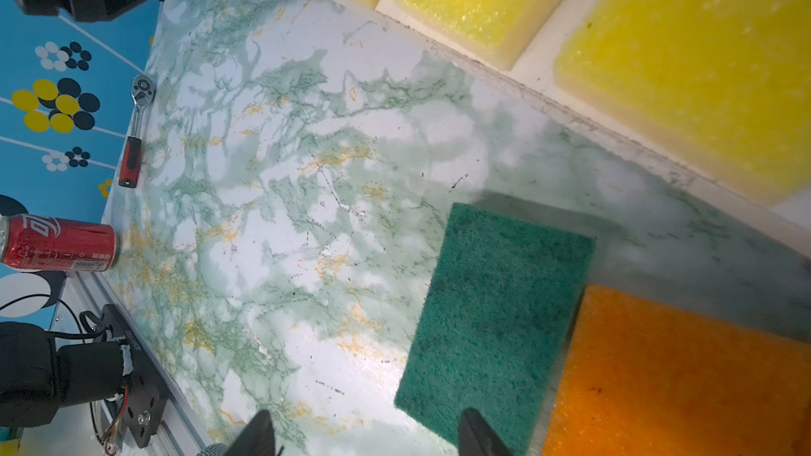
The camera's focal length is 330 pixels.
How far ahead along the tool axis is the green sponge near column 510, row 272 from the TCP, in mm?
Approx. 79 mm.
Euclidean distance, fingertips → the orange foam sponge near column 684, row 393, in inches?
I'd put it at 5.0 in.
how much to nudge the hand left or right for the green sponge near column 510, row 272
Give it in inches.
Best guess: 3.0 in to the right.
